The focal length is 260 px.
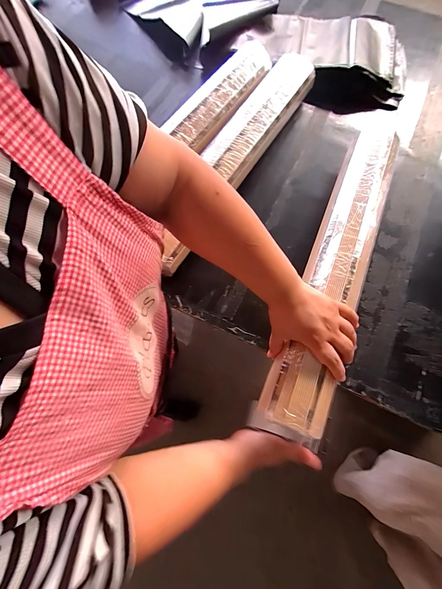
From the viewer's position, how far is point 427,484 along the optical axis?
0.685 metres

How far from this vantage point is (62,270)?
0.188 metres

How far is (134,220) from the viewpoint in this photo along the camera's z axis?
10.30 inches

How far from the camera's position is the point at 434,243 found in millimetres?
548

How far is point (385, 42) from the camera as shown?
0.734 m

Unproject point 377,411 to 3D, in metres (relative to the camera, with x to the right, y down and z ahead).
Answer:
(0.688, 0.516, 1.152)

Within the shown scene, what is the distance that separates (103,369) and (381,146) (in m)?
0.633

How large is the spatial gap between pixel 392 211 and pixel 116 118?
1.917ft

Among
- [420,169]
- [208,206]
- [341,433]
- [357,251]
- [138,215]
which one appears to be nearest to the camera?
[138,215]

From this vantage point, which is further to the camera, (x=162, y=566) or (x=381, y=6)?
(x=162, y=566)

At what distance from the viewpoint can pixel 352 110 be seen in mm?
700

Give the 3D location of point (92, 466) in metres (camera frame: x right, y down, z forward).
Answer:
(-0.110, 0.147, 0.223)

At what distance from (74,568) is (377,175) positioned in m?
0.666

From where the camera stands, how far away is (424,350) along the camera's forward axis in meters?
0.478

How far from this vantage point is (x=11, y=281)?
0.173 metres

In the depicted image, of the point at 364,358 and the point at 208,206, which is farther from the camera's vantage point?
the point at 364,358

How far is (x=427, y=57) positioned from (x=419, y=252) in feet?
2.154

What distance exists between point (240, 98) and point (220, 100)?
0.060m

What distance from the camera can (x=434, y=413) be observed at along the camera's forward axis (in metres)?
0.443

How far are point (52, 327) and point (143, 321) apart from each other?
0.102 m

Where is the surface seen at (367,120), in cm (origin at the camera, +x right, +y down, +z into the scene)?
(37.9, -44.9, 67.4)

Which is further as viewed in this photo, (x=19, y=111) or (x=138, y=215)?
(x=138, y=215)

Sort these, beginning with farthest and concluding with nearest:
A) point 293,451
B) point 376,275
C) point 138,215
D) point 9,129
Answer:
1. point 376,275
2. point 293,451
3. point 138,215
4. point 9,129
